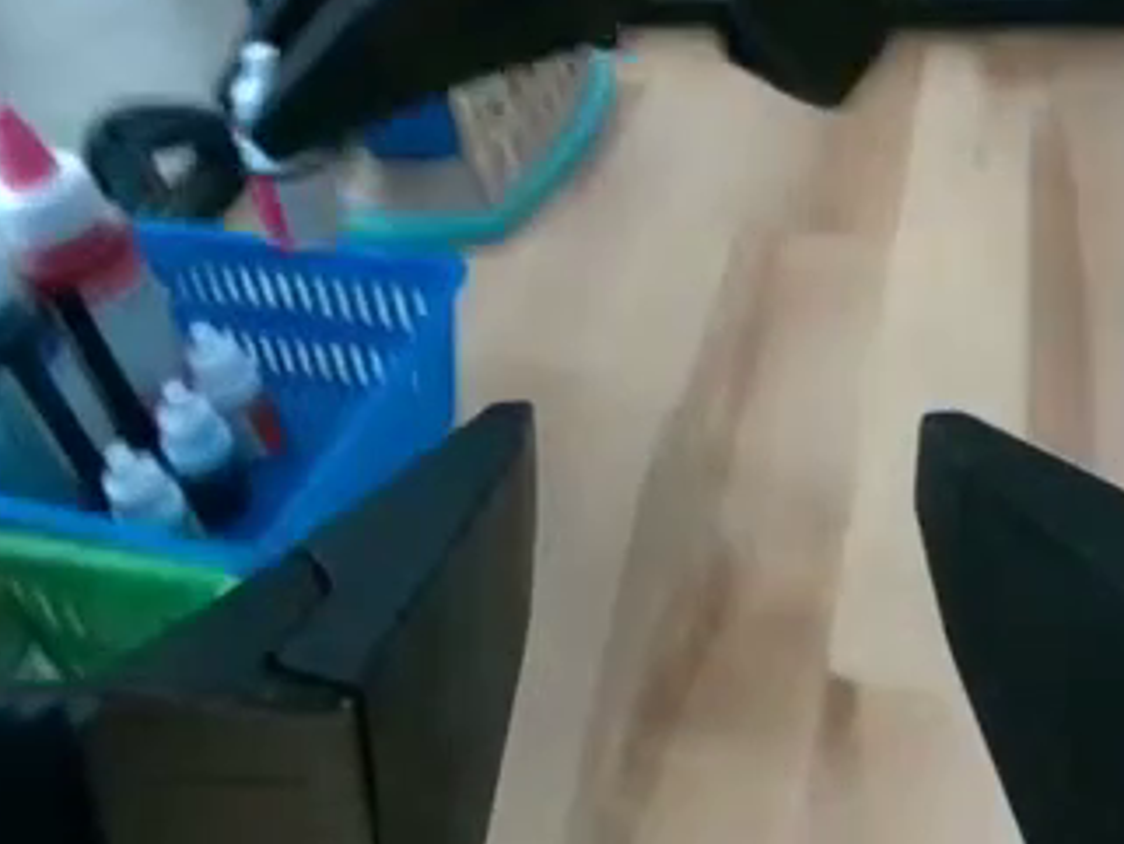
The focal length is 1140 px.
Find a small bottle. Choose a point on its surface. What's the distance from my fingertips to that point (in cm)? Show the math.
Where the fingertips would meet: at (731, 454), depth ≈ 11.0 cm
Small bottle: at (190, 425), depth ≈ 31.2 cm
Ahead = object depth - fingertip depth = 31.2 - 11.0 = 20.2 cm
Right of the fingertips ≈ -13.0 cm
Down from the fingertips ≈ 2.8 cm
Distance = √(ahead² + right² + down²) = √(20.2² + (-13.0)² + 2.8²) = 24.2 cm
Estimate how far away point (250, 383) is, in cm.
33.8
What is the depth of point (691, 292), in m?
0.392
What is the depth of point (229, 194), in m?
0.475
